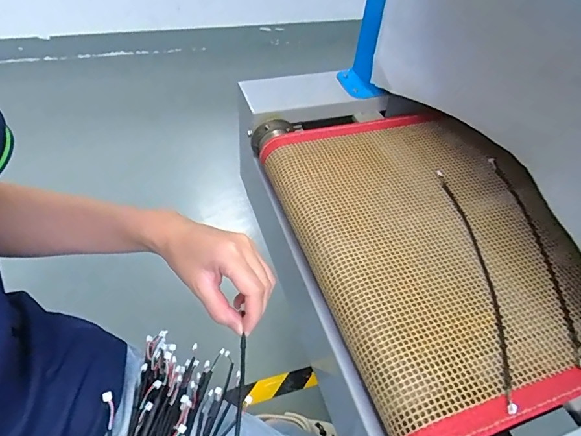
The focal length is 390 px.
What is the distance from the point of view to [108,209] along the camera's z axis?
1.137 feet

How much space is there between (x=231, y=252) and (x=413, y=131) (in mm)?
358

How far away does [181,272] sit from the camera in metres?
0.33

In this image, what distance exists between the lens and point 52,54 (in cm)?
170.5

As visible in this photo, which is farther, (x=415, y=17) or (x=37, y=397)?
(x=415, y=17)

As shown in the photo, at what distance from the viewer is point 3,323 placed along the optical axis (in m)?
0.28

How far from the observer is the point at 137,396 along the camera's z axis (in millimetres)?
358

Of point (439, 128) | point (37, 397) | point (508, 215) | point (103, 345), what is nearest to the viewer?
point (37, 397)

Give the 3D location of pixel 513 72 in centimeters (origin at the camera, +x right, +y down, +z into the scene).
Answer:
(16.9, -11.0, 29.8)

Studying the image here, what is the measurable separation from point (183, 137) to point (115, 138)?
12.44 inches

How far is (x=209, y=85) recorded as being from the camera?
197.5 cm

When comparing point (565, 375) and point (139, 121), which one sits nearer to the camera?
point (565, 375)

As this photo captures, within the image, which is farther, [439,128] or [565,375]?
[439,128]

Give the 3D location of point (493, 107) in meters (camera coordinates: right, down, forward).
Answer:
(0.210, -0.115, 0.408)

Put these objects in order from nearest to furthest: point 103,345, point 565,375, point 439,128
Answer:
point 565,375, point 103,345, point 439,128

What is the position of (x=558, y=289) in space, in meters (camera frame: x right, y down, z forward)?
(0.272, 0.073, 0.399)

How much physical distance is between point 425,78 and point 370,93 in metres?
0.09

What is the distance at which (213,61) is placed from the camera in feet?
6.53

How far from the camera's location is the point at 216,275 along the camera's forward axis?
0.32 m

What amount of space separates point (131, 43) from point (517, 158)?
1.86 metres

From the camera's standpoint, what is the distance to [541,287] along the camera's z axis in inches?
15.63

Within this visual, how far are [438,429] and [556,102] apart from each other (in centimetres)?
26.1

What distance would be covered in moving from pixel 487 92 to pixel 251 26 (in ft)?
5.90
